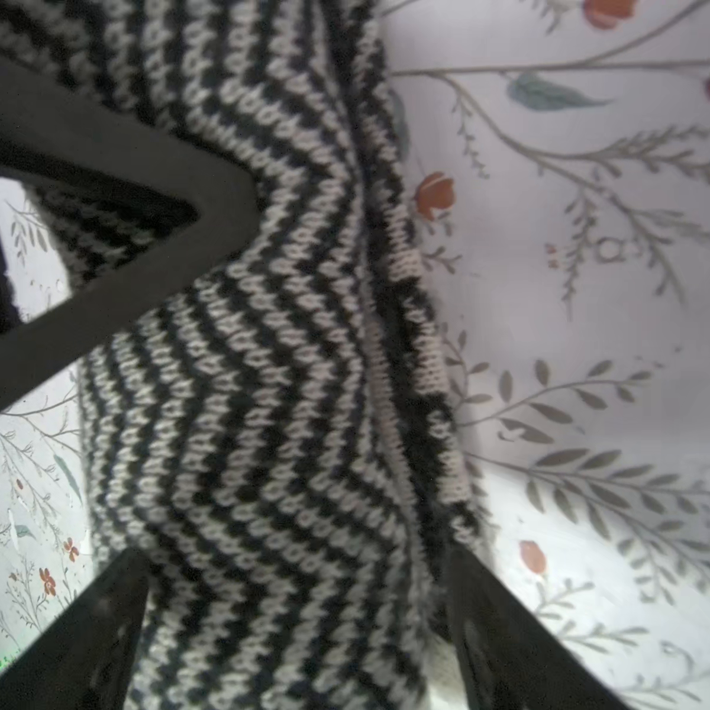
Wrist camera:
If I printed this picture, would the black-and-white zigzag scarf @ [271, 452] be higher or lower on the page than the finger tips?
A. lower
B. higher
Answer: B
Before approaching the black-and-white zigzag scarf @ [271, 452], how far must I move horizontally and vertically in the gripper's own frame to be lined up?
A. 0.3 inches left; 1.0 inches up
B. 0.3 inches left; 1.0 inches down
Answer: A
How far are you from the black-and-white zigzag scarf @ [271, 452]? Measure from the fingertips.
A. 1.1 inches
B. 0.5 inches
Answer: A
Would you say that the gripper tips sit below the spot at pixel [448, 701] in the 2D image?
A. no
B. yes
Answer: A
